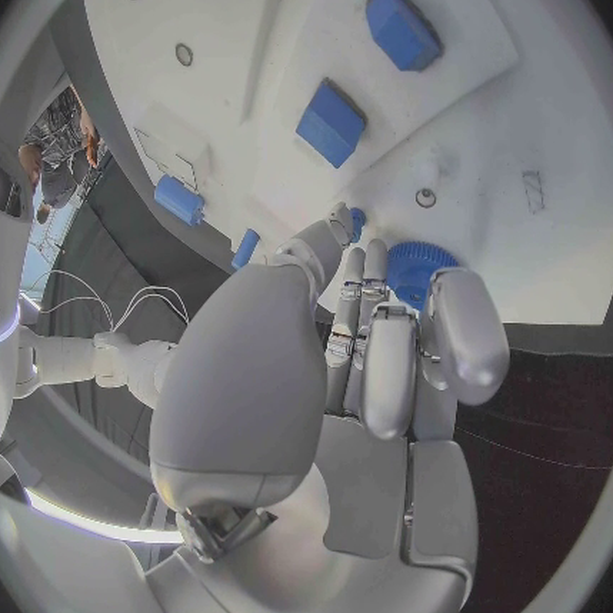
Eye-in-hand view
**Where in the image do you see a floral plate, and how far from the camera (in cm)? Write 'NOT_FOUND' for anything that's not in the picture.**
NOT_FOUND

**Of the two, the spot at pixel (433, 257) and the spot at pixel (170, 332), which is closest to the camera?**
spot at pixel (433, 257)

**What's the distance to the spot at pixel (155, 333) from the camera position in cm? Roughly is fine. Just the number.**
101

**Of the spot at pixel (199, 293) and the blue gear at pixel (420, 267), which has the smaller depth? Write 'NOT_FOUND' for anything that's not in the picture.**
blue gear at pixel (420, 267)

